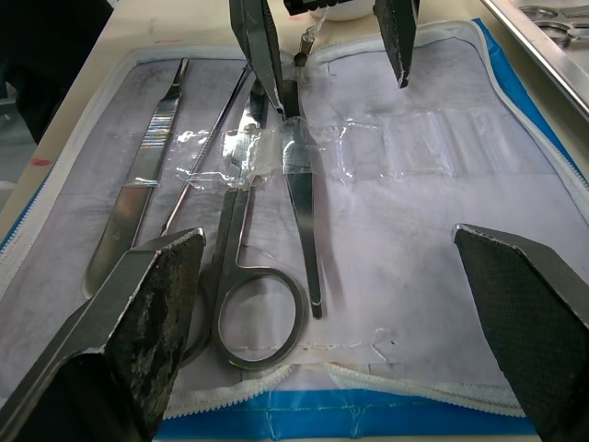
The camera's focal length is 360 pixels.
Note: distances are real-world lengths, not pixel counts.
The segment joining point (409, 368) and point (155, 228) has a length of 0.084 m.
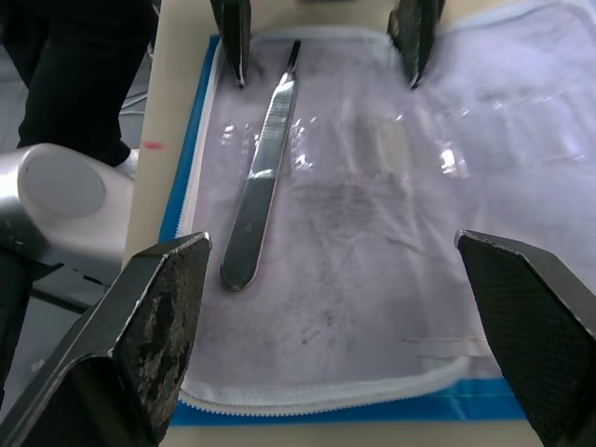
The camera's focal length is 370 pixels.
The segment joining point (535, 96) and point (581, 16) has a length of 0.072 m.
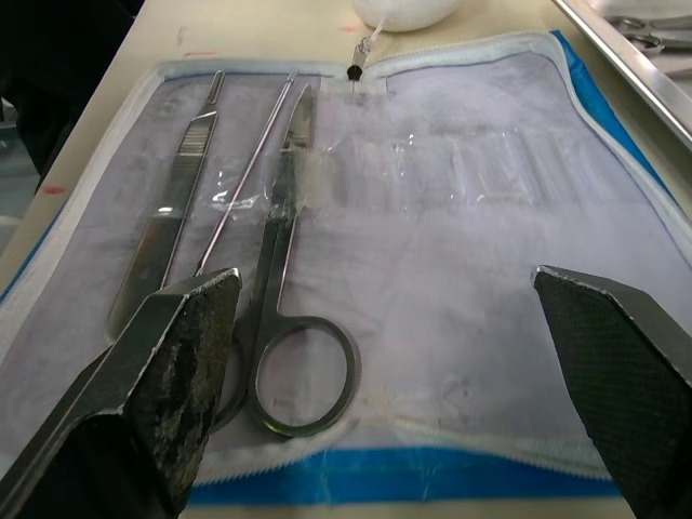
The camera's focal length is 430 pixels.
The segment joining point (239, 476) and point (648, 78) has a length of 0.178 m.
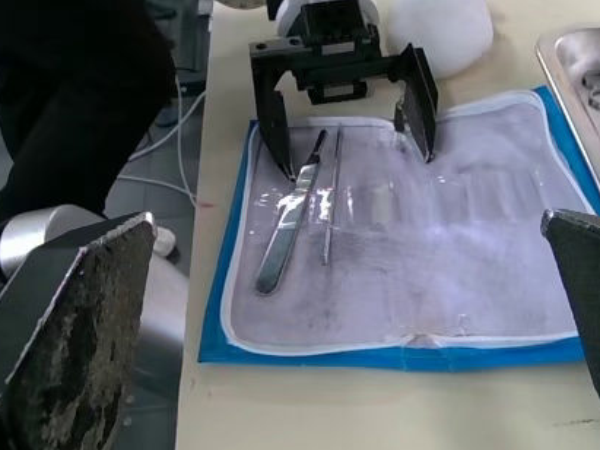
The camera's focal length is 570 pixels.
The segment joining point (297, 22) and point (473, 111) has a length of 0.121 m.
